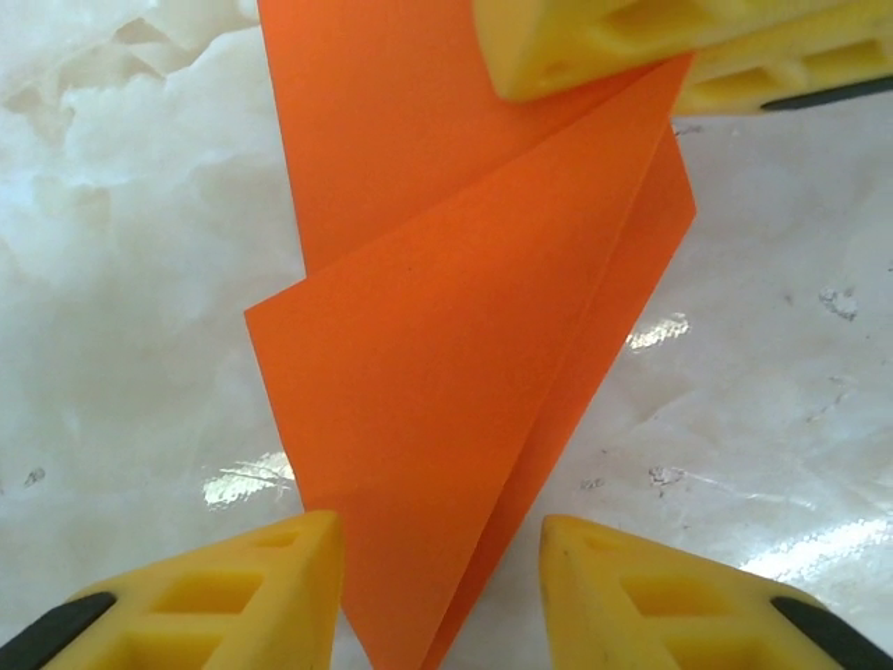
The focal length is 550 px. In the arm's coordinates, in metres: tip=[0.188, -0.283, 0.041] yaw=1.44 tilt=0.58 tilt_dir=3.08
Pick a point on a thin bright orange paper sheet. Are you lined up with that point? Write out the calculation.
Thin bright orange paper sheet: at (410, 390)
Going straight down, the gripper lands at: (443, 530)
Gap right in the picture: about -0.006 m
Gap up in the picture: about 0.027 m
Picture right, in the arm's axes = (cos(yaw), sin(yaw)) = (cos(1.44), sin(1.44)) = (0.130, 0.991)
Picture up, in the arm's axes = (-sin(yaw), cos(yaw)) = (-0.991, 0.130)
Move = gap right * picture right + gap up * picture up = -0.006 * (0.130, 0.991) + 0.027 * (-0.991, 0.130) = (-0.028, -0.002) m
Goal = tip + move = (0.188, -0.283) + (-0.028, -0.002) = (0.160, -0.285) m
Length of the move = sqrt((-0.028)^2 + (-0.002)^2) = 0.028 m
Lined up (within 0.02 m)? 0.028 >= 0.02, so no
